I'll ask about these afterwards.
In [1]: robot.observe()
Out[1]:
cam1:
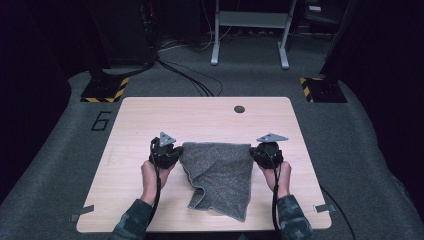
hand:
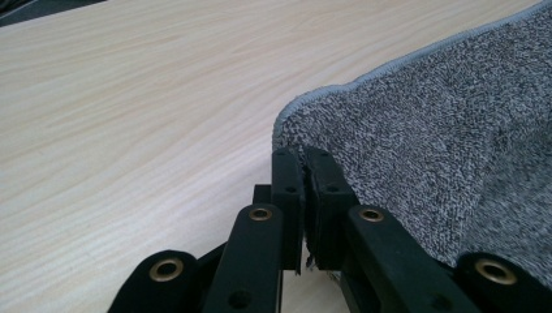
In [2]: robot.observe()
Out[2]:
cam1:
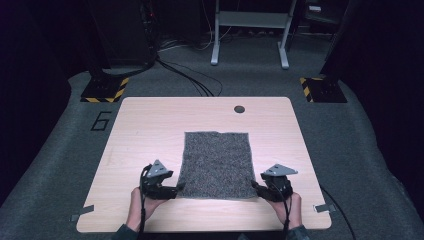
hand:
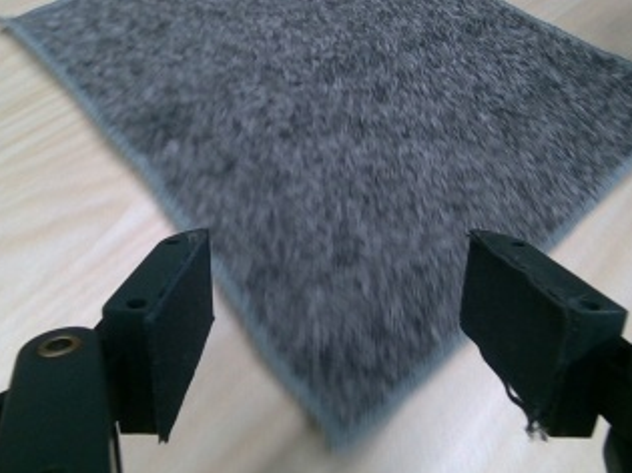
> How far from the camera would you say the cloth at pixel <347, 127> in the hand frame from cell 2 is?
Close to 8.7 inches.
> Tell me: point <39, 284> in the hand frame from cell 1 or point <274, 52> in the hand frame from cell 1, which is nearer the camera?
Point <39, 284> in the hand frame from cell 1, by the look of it.
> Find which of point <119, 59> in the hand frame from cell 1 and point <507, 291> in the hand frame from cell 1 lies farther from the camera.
Point <119, 59> in the hand frame from cell 1 is farther.
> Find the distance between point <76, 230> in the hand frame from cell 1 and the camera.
Maybe 7.4 inches.
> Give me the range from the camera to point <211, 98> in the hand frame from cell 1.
Close to 10.1 inches.
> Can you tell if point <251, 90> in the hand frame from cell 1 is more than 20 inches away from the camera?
No
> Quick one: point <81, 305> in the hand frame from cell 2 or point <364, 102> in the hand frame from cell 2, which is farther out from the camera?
Point <364, 102> in the hand frame from cell 2 is the more distant one.
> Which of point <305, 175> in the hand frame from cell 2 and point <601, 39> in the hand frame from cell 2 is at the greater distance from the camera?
That would be point <601, 39> in the hand frame from cell 2.
